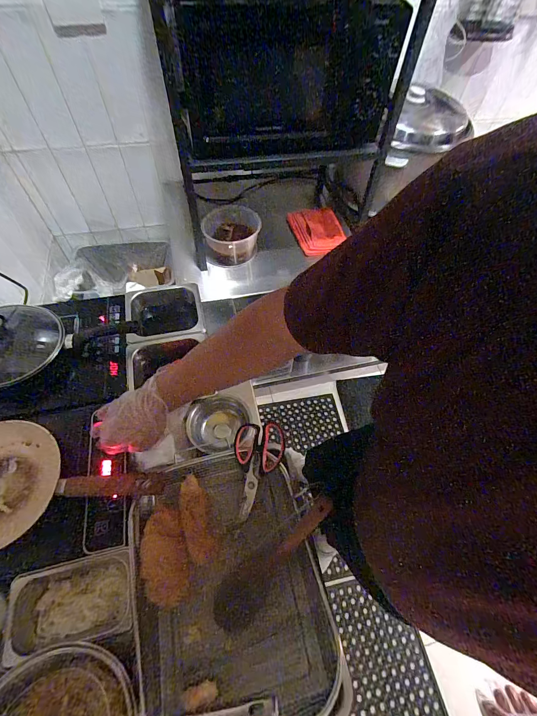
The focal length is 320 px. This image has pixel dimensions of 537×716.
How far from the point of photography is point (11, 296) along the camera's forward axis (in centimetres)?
88.0

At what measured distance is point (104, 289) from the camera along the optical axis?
1290mm

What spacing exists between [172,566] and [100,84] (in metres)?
1.371

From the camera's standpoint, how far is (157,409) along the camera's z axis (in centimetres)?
48.4

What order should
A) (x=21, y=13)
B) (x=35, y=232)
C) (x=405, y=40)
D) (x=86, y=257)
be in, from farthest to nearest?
(x=86, y=257)
(x=35, y=232)
(x=21, y=13)
(x=405, y=40)

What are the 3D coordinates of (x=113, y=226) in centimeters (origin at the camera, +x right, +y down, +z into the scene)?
(-67.1, -56.7, 137.7)

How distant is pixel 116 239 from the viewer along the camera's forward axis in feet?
4.661

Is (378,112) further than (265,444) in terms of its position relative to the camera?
Yes

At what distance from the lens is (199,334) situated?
0.741 meters

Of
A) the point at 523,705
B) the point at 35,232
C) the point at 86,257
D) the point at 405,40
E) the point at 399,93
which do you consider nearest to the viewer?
the point at 523,705

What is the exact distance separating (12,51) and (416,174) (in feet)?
3.973

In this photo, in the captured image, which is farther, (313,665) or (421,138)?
(421,138)

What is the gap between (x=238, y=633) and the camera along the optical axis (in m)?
0.506

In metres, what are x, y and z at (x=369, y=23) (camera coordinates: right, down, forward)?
(0.180, -0.601, 0.572)

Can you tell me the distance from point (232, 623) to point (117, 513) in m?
0.257

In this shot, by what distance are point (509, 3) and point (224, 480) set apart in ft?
5.036

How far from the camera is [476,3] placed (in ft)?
2.986

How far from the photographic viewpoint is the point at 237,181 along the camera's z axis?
1.038 meters

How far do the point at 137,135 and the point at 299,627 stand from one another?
143.7cm

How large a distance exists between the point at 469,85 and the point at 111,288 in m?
1.524

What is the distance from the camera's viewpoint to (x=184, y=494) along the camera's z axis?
0.573 metres

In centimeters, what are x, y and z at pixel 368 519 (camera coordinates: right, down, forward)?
(15.1, 24.3, 47.9)

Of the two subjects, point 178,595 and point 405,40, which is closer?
point 178,595
